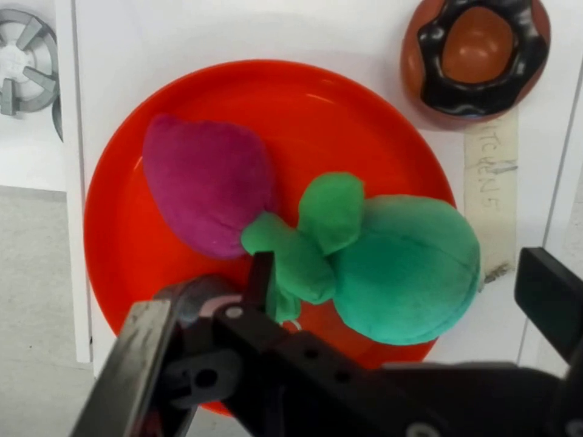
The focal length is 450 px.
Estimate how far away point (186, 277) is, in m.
0.244
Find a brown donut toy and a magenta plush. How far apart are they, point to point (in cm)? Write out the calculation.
Brown donut toy: pixel (433, 90), depth ≈ 18.9 cm
Magenta plush: pixel (209, 185), depth ≈ 18.6 cm
Difference across the image ≈ 10.3 cm
Depth difference = 18.9 - 18.6 = 0.3 cm
Distance = sqrt(difference across the image^2 + depth difference^2) = sqrt(10.3^2 + 0.3^2) = 10.3 cm
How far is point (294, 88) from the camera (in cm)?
21.2
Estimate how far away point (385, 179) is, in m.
0.222
